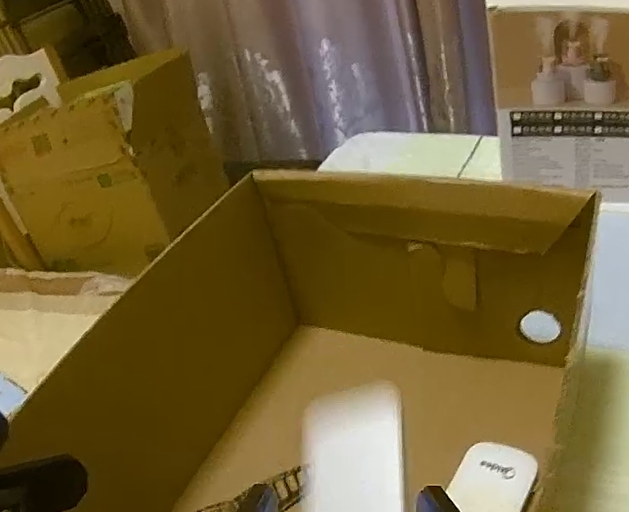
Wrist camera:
From where this photo was taken, how far away is the spot at [88, 91]? A rough figure will do.
Roughly 4 feet.
Is the spot at [276, 352] or is the spot at [315, 96] the farther one from the camera?
The spot at [315, 96] lies farther out.
From this vantage point, how far off is the spot at [144, 37]? A rough figure will do.
Looks like 6 feet.
Identify whichever of the spot at [442, 25] and the spot at [404, 200] lies farther from the camera.
The spot at [442, 25] is farther.
How much distance separates the camera from the spot at [514, 379]? A rough figure will do.
Approximately 1 foot.
